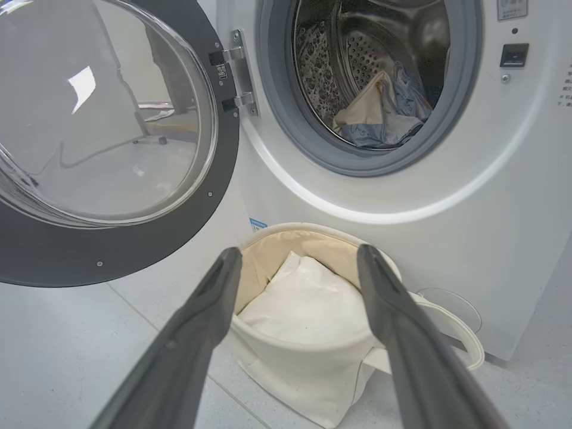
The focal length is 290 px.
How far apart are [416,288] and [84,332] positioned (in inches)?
29.66

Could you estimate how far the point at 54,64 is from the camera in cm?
34.9

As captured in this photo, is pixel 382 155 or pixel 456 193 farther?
pixel 382 155

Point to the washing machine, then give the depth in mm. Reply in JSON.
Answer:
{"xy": [515, 208], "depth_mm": 325}

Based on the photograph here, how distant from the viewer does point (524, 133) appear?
11.13 inches

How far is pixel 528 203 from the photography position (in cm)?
31.2

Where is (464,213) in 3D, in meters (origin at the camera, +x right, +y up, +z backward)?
(0.232, 0.002, -0.368)

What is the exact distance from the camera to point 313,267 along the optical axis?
0.581m

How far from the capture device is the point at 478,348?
1.122 ft

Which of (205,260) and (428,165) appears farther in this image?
(205,260)

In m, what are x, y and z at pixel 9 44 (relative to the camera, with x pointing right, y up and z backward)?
(-0.309, 0.189, -0.318)

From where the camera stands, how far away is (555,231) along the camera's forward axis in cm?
30.8

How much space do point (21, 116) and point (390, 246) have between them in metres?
0.535

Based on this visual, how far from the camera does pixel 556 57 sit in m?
0.239

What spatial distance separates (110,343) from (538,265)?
2.652 ft

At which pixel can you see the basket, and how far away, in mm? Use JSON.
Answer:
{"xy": [306, 369], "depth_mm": 353}

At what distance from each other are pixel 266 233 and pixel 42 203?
344 mm

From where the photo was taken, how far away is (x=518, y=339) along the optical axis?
41.1 cm

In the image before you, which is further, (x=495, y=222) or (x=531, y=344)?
(x=531, y=344)
